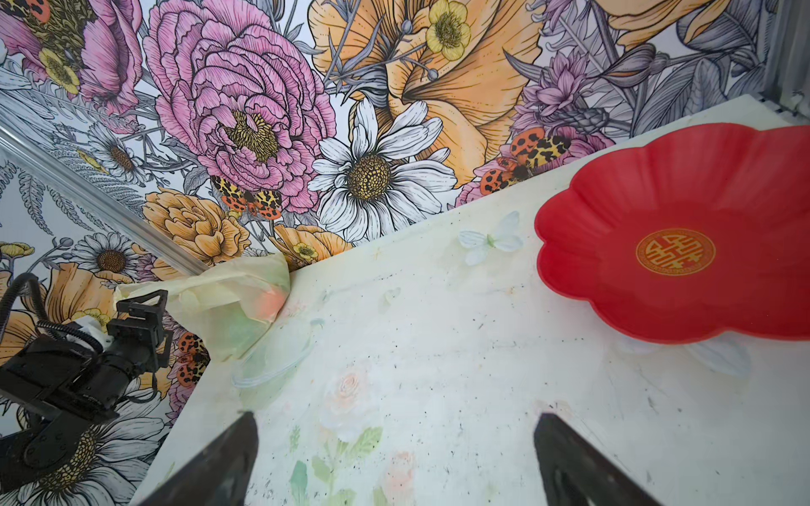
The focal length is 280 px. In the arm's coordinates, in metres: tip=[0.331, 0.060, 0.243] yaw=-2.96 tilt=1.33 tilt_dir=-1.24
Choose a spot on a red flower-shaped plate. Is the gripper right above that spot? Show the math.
Red flower-shaped plate: pixel (657, 227)
Spot straight below the gripper: below the image
Offset right in the image ≈ 0.208 m
Offset up in the image ≈ 0.229 m
Image right, in the arm's axes = (cos(yaw), sin(yaw)) = (cos(-2.96), sin(-2.96)) = (-0.984, -0.181)
Image up, in the arm's axes = (-sin(yaw), cos(yaw)) = (0.181, -0.984)
Move = offset right × image right + offset up × image up = 0.208 × (-0.984, -0.181) + 0.229 × (0.181, -0.984) = (-0.163, -0.263) m
New position = tip + move = (0.331, 0.060) + (-0.163, -0.263) = (0.168, -0.203) m
Length of the move = √((-0.163)² + (-0.263)²) = 0.309 m
Lined up (within 0.02 m)? 0.309 ≥ 0.02, so no
